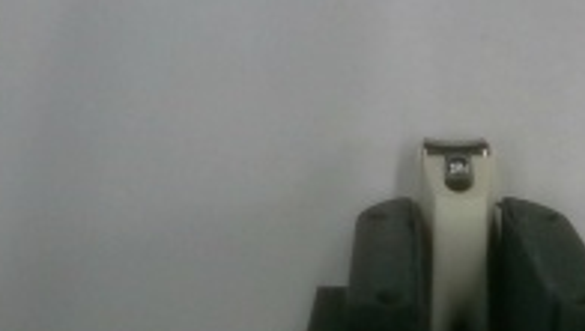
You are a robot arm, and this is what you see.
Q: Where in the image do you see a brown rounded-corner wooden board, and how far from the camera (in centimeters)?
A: I don't see any brown rounded-corner wooden board in this image.
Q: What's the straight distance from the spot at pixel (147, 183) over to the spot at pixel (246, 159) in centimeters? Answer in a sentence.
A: As the crow flies, the spot at pixel (147, 183) to the spot at pixel (246, 159) is 1.8cm.
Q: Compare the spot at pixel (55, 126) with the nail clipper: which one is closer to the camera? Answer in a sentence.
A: Comparing the spot at pixel (55, 126) with the nail clipper, the nearer to the camera is the nail clipper.
